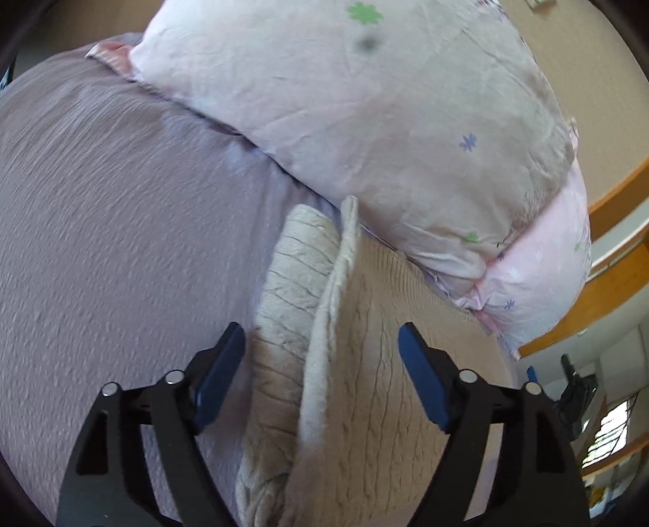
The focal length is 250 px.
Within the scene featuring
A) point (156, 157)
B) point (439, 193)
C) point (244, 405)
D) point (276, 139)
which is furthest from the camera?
point (439, 193)

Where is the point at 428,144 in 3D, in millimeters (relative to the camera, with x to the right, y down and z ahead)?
(81, -94, 166)

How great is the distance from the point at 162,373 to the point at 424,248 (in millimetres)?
256

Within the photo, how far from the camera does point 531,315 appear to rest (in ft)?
1.241

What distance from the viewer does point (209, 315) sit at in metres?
0.109

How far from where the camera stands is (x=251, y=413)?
100 millimetres

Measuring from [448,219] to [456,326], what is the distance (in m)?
0.149

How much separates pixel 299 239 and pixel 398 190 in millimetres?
95

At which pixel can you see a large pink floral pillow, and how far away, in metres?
[365, 133], 0.158 metres

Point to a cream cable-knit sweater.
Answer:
(357,389)

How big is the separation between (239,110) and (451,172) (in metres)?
0.179

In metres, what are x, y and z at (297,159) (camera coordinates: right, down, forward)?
(-0.020, -0.082, 0.178)

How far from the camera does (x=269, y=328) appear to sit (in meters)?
0.126

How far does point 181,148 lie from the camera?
0.453 ft

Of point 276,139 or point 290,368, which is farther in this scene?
point 276,139

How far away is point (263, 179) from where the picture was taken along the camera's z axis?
0.179 metres

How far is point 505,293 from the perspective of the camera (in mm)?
348

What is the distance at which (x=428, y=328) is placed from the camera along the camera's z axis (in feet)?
0.753

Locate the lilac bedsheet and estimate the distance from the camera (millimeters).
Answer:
[121, 227], 92 millimeters

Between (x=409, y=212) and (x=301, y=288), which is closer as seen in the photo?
(x=301, y=288)
